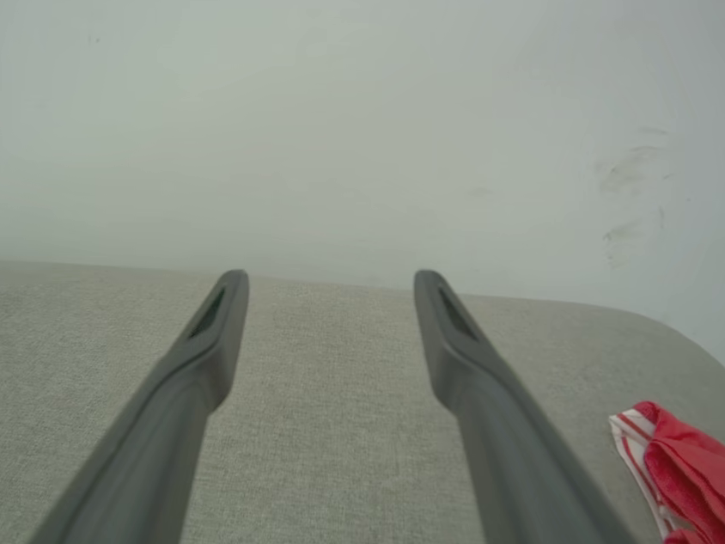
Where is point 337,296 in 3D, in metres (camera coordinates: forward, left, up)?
(0.450, 0.028, -0.026)

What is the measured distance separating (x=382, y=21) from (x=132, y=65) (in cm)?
34.5

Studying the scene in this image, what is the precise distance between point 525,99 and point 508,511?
1.926 feet

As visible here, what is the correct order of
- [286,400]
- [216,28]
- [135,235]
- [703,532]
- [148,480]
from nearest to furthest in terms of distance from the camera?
1. [148,480]
2. [703,532]
3. [286,400]
4. [216,28]
5. [135,235]

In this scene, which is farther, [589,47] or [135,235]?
[135,235]

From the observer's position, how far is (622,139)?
22.62 inches

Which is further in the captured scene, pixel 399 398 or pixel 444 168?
pixel 444 168

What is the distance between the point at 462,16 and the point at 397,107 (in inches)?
5.13

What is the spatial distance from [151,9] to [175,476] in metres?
0.637

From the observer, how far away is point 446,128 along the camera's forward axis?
573 mm

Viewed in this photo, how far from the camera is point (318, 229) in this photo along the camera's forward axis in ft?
2.089

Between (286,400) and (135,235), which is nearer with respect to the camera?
(286,400)

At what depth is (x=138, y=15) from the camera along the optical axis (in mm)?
516

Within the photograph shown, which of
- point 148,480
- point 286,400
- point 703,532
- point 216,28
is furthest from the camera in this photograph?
point 216,28

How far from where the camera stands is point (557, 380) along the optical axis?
1.155ft

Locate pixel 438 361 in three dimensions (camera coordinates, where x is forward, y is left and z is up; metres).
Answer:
(0.089, -0.016, -0.018)

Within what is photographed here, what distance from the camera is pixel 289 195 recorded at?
24.19 inches

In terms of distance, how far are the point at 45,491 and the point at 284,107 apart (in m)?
0.495

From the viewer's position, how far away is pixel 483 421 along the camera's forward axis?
7.6 cm

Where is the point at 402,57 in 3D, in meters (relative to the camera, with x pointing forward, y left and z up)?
(0.536, -0.051, 0.276)

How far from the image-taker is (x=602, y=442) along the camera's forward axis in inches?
11.69

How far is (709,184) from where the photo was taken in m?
0.597

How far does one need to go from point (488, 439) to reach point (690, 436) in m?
0.280
